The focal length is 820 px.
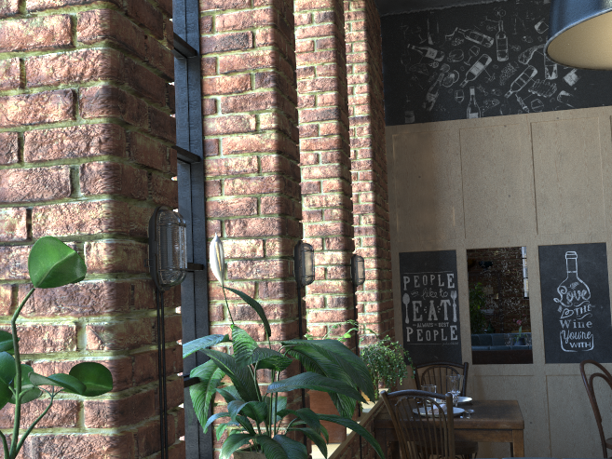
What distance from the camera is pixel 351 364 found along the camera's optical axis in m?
2.06

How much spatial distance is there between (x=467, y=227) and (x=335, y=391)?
370 centimetres

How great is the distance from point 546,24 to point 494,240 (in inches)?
58.2

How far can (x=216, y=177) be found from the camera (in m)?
2.60

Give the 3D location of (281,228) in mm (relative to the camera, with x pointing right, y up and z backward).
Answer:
(-76, 3, -2536)

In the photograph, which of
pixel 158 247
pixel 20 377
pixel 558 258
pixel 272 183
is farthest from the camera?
pixel 558 258

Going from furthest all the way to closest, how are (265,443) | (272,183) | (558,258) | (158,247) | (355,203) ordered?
1. (558,258)
2. (355,203)
3. (272,183)
4. (265,443)
5. (158,247)

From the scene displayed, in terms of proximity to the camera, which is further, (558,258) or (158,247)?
(558,258)

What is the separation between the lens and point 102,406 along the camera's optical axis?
1320 millimetres

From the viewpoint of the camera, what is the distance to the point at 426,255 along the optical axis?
222 inches

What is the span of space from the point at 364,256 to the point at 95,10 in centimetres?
366

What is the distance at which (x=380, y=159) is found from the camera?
5347 millimetres

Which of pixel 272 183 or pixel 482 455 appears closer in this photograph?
pixel 272 183

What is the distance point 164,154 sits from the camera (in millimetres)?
1574

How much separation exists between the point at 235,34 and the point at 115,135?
52.2 inches

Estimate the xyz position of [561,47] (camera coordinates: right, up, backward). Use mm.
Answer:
(530, 379, -1761)

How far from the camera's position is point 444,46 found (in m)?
5.73

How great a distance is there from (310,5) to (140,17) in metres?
2.44

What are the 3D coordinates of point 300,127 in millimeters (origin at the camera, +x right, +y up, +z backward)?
(-29, 472, -3793)

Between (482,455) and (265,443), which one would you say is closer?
(265,443)

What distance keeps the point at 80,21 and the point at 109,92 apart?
0.44 feet

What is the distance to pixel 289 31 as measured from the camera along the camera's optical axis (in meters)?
2.78

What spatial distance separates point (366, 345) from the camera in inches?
193
